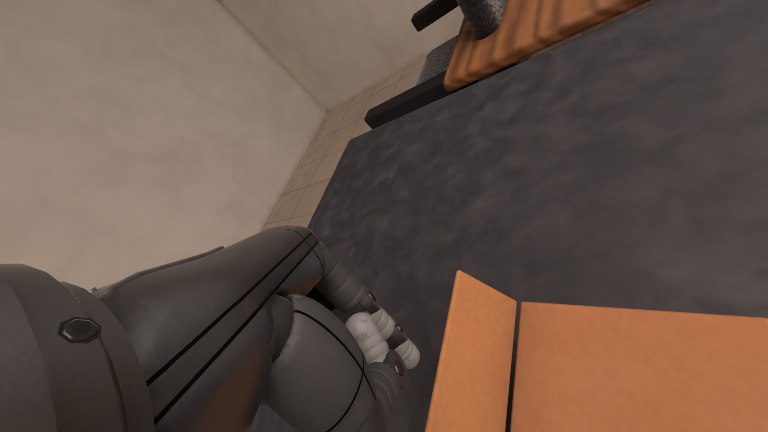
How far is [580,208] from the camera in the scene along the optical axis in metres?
0.33

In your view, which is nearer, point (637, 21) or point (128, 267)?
point (637, 21)

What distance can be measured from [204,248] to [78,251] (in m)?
0.83

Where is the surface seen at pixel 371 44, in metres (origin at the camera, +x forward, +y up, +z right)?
(3.091, 1.752, -0.128)

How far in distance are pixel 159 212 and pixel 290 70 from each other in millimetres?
2198

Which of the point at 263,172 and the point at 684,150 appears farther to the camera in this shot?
the point at 263,172

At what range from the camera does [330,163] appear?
9.934 ft

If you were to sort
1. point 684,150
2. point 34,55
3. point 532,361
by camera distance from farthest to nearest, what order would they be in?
point 34,55, point 684,150, point 532,361

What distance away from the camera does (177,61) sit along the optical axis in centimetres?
284.3

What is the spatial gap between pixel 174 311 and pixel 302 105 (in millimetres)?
4151

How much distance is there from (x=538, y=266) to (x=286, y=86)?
3.98 metres

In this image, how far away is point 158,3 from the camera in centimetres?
278.7

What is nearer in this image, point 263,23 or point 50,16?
point 50,16

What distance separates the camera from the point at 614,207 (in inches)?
12.29

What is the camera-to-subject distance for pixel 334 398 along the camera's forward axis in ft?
0.24

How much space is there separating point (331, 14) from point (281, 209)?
6.539 ft

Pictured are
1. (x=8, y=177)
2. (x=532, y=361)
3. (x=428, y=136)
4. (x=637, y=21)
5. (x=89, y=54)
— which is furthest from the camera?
(x=89, y=54)

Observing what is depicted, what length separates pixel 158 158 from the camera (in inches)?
103.88

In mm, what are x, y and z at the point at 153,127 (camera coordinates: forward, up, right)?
(2640, 772, -2012)

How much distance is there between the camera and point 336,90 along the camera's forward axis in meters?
3.73

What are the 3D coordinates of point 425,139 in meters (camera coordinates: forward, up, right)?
(0.616, 0.156, 0.084)

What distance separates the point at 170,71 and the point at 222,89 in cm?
44.8

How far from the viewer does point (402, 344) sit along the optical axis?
135 millimetres
